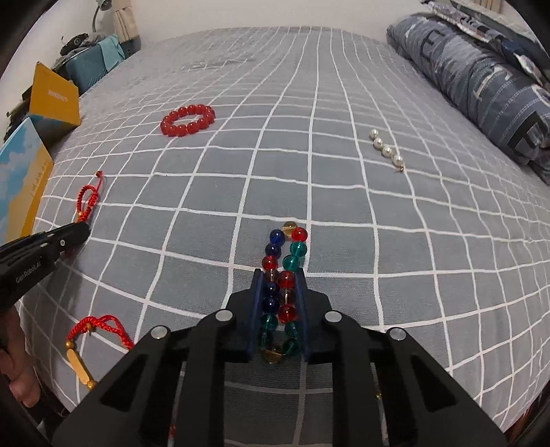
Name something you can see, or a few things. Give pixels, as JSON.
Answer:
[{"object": "gold bar", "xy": [78, 367]}]

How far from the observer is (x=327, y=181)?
6.56 inches

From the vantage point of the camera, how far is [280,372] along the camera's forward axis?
90mm

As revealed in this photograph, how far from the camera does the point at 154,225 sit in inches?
5.47

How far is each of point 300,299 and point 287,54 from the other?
2.306 feet

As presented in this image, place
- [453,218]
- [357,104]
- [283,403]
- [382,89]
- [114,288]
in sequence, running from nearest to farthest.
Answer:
[283,403] → [114,288] → [453,218] → [357,104] → [382,89]

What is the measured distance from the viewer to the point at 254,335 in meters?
0.068

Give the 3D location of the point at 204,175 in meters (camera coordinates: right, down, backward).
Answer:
(-0.065, -0.041, -0.167)

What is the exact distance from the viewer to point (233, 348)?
59 mm

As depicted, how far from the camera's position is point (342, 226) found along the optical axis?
144mm

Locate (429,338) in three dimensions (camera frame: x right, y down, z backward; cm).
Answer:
(9.5, 7.3, -9.6)

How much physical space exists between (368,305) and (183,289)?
0.112 metres

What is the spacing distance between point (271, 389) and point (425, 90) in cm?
73.1

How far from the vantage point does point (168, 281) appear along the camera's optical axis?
11.6 centimetres

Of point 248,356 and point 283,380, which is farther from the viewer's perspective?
point 283,380

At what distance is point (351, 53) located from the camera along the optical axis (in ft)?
1.803

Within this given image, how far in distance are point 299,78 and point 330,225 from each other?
347 mm

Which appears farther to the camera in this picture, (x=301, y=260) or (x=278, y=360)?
(x=301, y=260)
